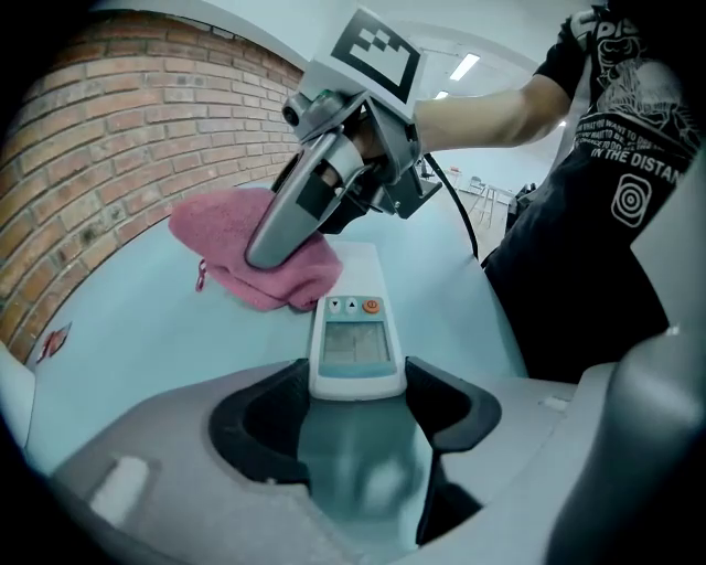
Between the surface at (223, 354) and the remote control at (354, 342), what's the distance in mm?
100 mm
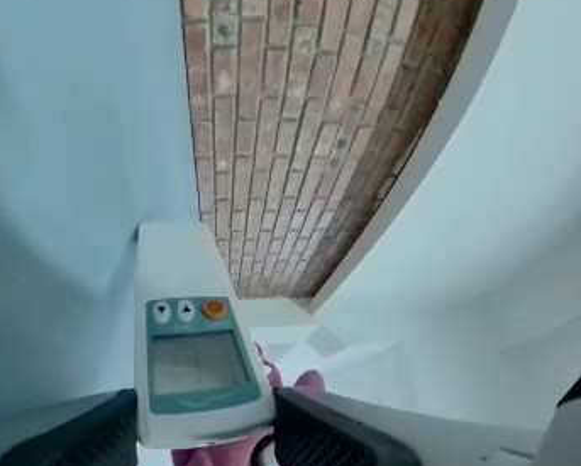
Between the surface at (282, 87) and the remote control at (199, 349), what's the distance in mm?
652 mm
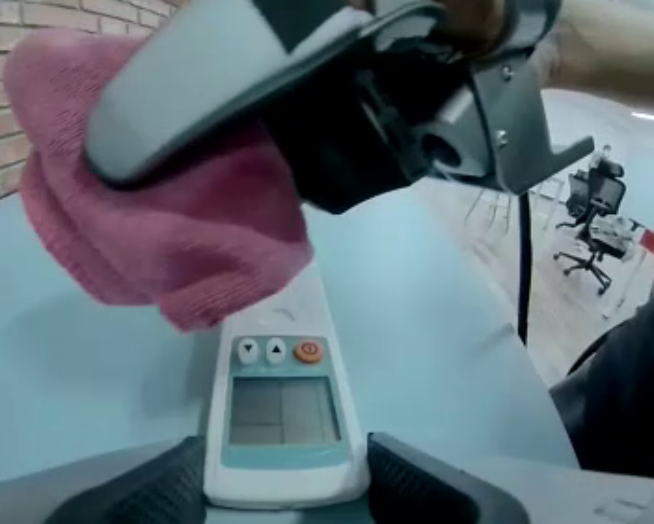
Between the remote control at (276, 418) and the surface at (423, 247), what's the distance in mm?
248 mm
